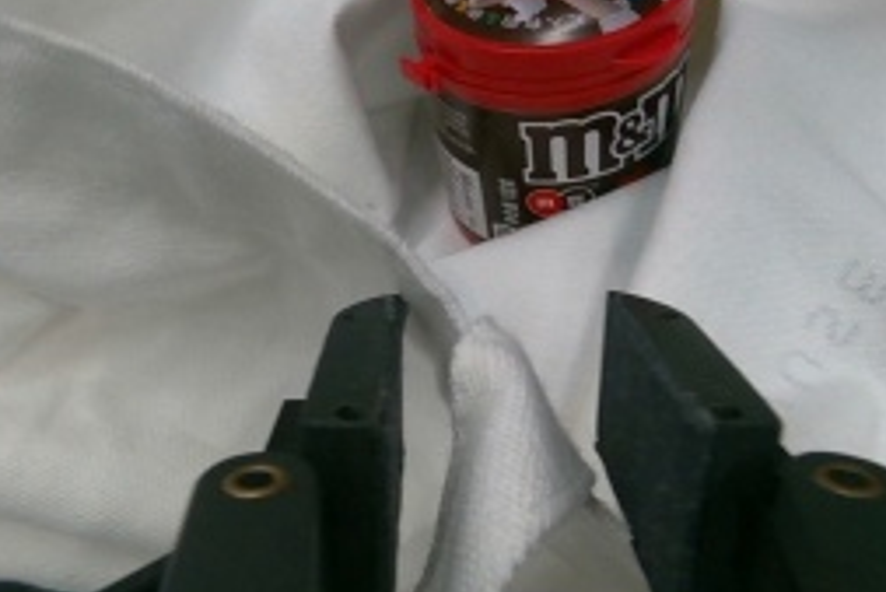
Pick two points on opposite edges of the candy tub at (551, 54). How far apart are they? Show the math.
Physical span ~ 5.9 cm
Edge pixels: (429, 92), (695, 3)
Span in the image = sqrt((695 - 429)**2 + (92 - 3)**2) = 280 px
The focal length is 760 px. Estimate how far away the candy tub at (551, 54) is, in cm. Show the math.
Distance from the camera = focal length * physical span / span in the image = 760 * 5.9 / 280 = 16.0 cm
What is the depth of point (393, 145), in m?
0.217
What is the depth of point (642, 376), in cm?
9.0
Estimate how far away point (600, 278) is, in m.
0.171
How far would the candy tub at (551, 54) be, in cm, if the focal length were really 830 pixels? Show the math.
Distance from the camera = focal length * physical span / span in the image = 830 * 5.9 / 280 = 17.5 cm
